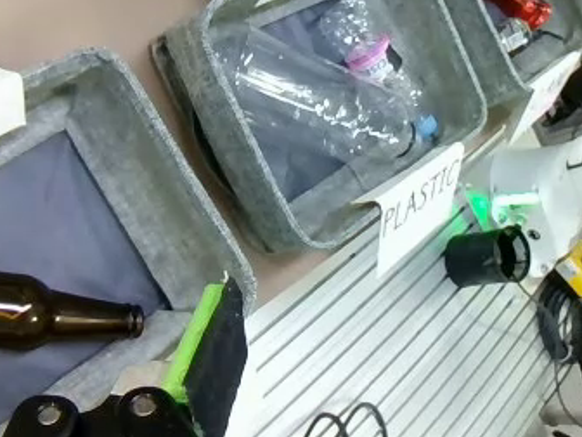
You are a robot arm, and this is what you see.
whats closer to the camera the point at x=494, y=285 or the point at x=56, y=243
the point at x=56, y=243

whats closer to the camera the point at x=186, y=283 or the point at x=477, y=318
the point at x=186, y=283

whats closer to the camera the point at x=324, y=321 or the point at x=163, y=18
the point at x=163, y=18

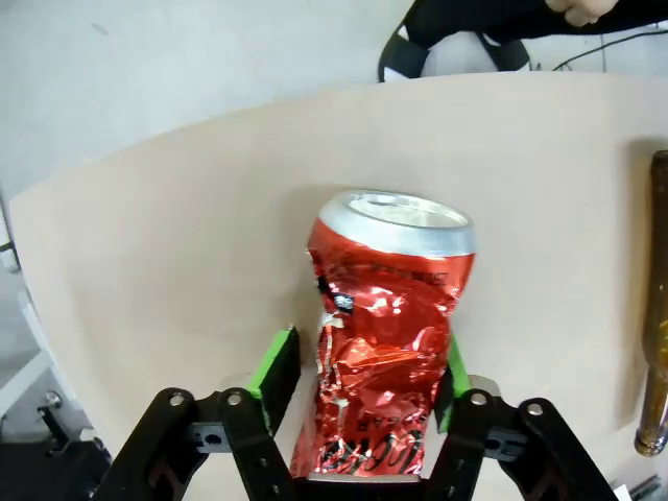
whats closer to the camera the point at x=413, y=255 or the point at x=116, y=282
the point at x=413, y=255

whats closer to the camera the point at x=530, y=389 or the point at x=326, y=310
the point at x=326, y=310

